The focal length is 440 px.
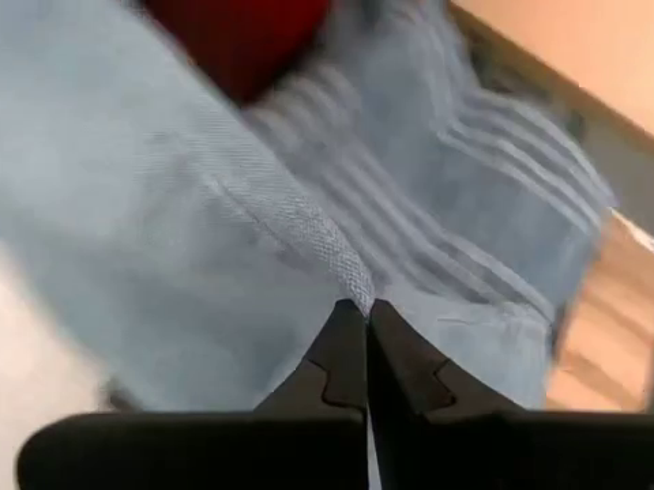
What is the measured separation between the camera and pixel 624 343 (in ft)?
1.376

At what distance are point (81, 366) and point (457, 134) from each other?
314 millimetres

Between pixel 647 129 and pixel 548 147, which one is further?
pixel 647 129

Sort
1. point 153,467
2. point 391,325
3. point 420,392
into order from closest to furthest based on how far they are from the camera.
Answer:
point 153,467
point 420,392
point 391,325

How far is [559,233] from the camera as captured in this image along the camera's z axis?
0.302 m

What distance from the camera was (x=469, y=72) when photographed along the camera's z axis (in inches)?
13.96

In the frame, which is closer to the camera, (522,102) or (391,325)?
(391,325)

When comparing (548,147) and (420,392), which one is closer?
(420,392)

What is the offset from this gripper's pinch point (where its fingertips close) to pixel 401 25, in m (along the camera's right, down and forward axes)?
(0.041, -0.166, 0.186)

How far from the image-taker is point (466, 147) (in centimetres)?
32.9

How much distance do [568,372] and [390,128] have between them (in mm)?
275

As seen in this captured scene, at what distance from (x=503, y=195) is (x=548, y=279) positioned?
0.212 ft

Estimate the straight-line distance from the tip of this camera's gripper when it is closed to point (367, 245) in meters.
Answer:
0.172

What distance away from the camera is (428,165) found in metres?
0.317

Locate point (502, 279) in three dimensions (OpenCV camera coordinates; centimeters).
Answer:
(11.4, 2.3, 29.1)

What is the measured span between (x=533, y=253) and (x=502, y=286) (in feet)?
0.107

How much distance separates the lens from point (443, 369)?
7.0 centimetres

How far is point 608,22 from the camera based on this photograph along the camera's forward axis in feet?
1.544

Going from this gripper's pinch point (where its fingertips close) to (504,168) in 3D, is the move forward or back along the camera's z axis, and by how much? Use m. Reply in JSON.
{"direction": "forward", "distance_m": 0.203}

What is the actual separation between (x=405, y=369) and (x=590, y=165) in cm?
32.4

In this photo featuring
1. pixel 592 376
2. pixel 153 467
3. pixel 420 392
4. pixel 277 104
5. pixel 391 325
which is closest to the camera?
pixel 153 467

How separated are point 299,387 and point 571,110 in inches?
19.56

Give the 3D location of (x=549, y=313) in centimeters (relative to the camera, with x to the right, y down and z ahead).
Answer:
(15.1, 4.7, 30.1)

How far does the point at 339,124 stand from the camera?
274 mm

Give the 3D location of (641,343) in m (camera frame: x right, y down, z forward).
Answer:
(0.301, 0.095, 0.425)

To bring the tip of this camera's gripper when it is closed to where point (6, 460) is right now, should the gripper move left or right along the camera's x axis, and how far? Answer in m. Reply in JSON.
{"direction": "left", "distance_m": 0.207}

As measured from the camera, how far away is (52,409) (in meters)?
0.280
